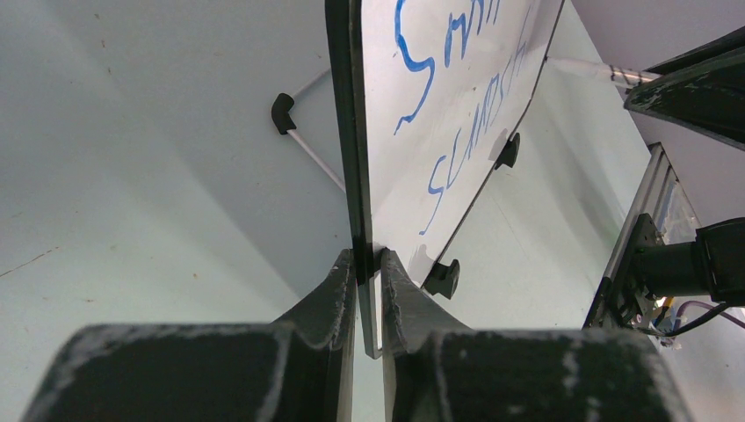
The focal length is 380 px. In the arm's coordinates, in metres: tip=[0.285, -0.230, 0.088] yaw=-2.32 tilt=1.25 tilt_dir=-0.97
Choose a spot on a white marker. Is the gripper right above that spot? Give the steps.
White marker: at (627, 78)
Spot straight below the gripper: (289, 283)
Error right in the picture ≈ 0.150 m
Error up in the picture ≈ 0.116 m
Picture right, in the arm's axes = (cos(yaw), sin(yaw)) = (cos(-2.32), sin(-2.32)) = (-0.681, -0.732)
Picture up, in the arm's axes = (-sin(yaw), cos(yaw)) = (0.732, -0.681)
Move = error right × picture right + error up × picture up = 0.150 × (-0.681, -0.732) + 0.116 × (0.732, -0.681) = (-0.017, -0.189) m
Target = tip + move = (0.285, -0.230) + (-0.017, -0.189) = (0.268, -0.419) m
Distance to move = √((-0.017)² + (-0.189)²) = 0.190 m
Lined up (within 0.02 m)? 0.190 ≥ 0.02, so no
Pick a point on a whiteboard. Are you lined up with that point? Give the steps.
Whiteboard: at (453, 53)
Spot straight below the gripper: (289, 283)
Error right in the picture ≈ 0.004 m
Error up in the picture ≈ 0.066 m
Picture right, in the arm's axes = (cos(yaw), sin(yaw)) = (cos(-2.32), sin(-2.32)) = (-0.681, -0.732)
Picture up, in the arm's axes = (-sin(yaw), cos(yaw)) = (0.732, -0.681)
Move = error right × picture right + error up × picture up = 0.004 × (-0.681, -0.732) + 0.066 × (0.732, -0.681) = (0.046, -0.048) m
Target = tip + move = (0.285, -0.230) + (0.046, -0.048) = (0.331, -0.278) m
Distance to move = √(0.046² + (-0.048)²) = 0.066 m
Lined up (within 0.02 m)? 0.066 ≥ 0.02, so no
